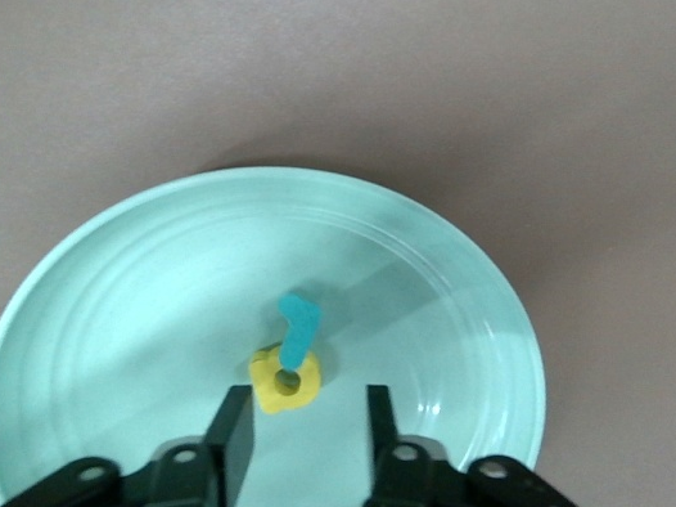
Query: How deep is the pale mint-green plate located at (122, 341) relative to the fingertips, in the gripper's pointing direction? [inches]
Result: About 0.5 inches
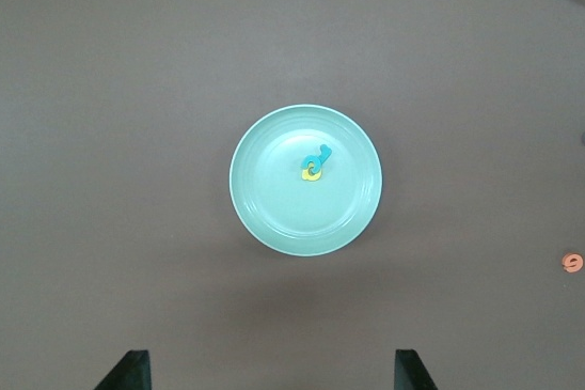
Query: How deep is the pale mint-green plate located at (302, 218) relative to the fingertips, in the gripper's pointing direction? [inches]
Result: About 15.6 inches
